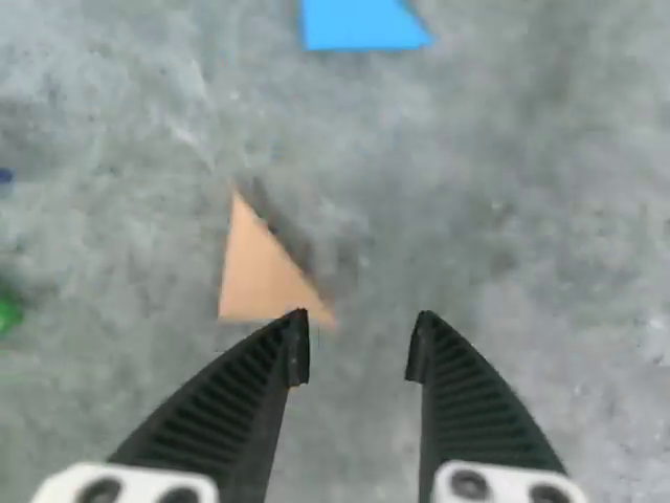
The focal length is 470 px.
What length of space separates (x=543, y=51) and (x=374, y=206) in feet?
0.224

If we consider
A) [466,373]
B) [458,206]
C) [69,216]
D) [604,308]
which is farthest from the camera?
[604,308]

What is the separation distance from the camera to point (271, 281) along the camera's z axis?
5.69 inches

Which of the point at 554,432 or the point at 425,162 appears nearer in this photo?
the point at 425,162

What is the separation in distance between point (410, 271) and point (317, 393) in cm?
5.1

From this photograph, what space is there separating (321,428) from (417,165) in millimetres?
94

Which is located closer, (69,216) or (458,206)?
(69,216)

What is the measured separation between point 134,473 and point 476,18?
0.138 meters

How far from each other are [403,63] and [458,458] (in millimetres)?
104

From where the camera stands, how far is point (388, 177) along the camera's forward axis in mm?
144

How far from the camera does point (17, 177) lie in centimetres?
12.4

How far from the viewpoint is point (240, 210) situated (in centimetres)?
13.8

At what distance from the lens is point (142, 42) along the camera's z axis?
4.76 inches

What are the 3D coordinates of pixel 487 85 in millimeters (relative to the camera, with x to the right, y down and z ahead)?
(47, -48, 142)

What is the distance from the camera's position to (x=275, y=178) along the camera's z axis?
0.137m

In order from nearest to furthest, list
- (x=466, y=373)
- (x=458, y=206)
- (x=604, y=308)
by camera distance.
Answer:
(x=466, y=373)
(x=458, y=206)
(x=604, y=308)

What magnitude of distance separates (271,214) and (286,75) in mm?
39

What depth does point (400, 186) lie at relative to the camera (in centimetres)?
14.6

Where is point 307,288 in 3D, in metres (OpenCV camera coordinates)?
(-0.007, 0.013, 0.147)

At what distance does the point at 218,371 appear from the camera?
101 millimetres

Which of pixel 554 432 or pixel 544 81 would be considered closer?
pixel 544 81

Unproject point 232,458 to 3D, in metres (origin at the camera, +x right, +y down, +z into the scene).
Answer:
(-0.016, 0.036, 0.082)

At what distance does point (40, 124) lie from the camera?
12.1 centimetres
